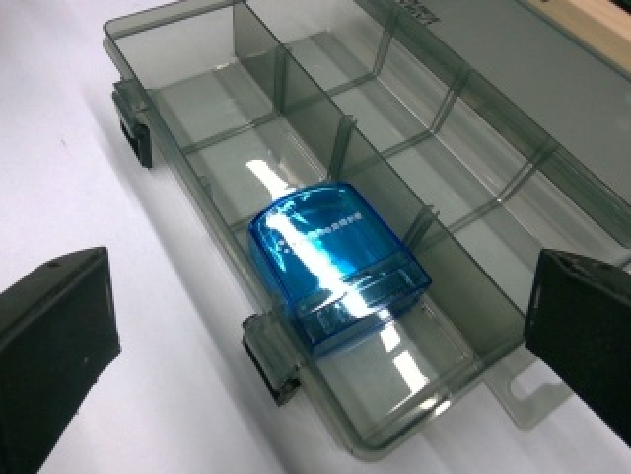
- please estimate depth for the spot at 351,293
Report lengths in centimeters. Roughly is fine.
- approximately 15 centimeters
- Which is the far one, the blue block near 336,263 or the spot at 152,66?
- the spot at 152,66
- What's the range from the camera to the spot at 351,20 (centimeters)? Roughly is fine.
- approximately 25 centimeters
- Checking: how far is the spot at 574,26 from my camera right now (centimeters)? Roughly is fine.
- approximately 28 centimeters
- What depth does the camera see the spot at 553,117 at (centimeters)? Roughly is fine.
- approximately 24 centimeters
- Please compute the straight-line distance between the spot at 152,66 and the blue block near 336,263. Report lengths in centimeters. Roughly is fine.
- approximately 14 centimeters
